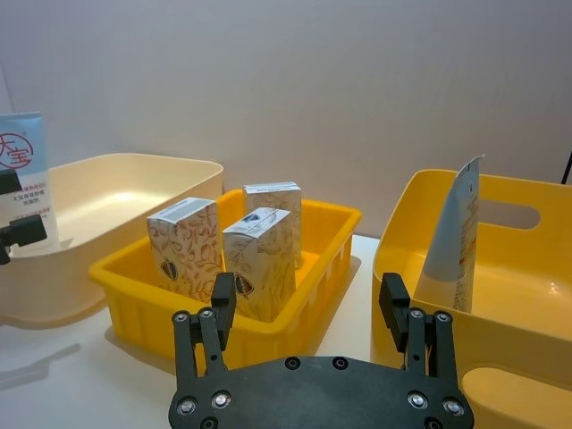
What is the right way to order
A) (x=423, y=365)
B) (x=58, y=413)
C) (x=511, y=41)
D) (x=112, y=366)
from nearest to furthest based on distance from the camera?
1. (x=423, y=365)
2. (x=58, y=413)
3. (x=112, y=366)
4. (x=511, y=41)

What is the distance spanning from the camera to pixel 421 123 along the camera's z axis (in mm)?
441

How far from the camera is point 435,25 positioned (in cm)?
39.8

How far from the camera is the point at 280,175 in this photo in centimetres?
54.4

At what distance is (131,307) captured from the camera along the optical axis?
0.276 m

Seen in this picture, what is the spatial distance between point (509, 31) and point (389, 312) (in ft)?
1.241

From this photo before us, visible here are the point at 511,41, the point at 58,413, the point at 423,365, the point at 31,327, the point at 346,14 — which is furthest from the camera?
the point at 346,14

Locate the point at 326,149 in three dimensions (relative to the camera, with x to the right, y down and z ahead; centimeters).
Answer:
(5.6, -9.2, 50.0)

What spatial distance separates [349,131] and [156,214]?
0.928 feet

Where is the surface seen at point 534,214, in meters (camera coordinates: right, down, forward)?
(0.298, 0.000, 0.419)

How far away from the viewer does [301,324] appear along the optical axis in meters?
0.283

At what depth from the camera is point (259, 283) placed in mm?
289

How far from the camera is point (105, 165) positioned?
61.6cm

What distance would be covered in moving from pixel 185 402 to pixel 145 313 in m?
0.180

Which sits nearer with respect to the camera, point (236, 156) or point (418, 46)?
point (418, 46)

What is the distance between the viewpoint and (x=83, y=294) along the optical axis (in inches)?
13.03

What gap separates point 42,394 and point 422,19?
1.690ft

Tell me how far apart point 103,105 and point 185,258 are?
0.467 meters

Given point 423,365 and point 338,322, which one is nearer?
point 423,365

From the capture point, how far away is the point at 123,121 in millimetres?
629

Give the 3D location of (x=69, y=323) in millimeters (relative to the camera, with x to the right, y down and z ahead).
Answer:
(-207, 103, 330)

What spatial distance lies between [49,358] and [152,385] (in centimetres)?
9.8

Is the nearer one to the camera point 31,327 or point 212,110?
point 31,327
